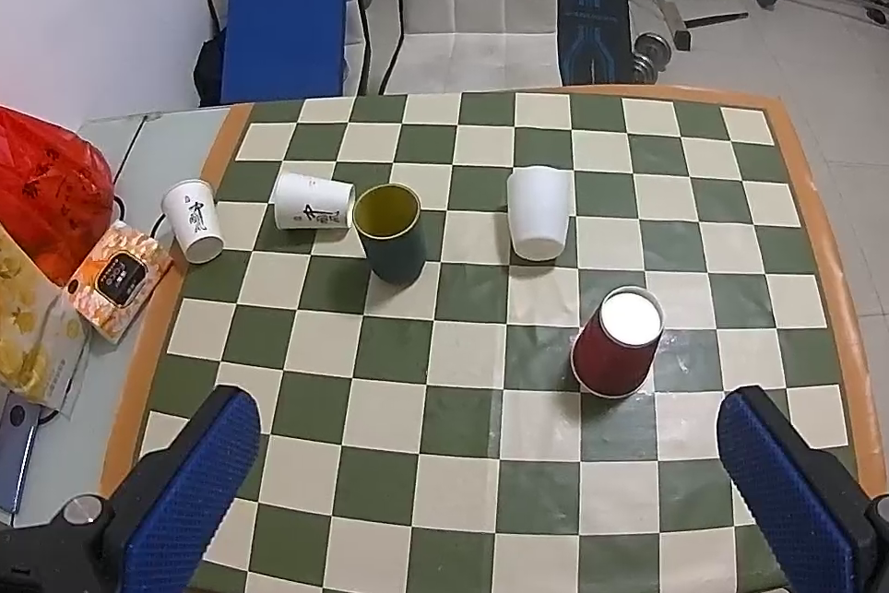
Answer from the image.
* **the white cup at [535, 187] length estimate:** 10.7 centimeters
* **required jaw opening for the white cup at [535, 187]:** 6.8 centimeters
* **range the red bag at [48, 187] to the dark green cup at [386, 212]:** 47.1 centimeters
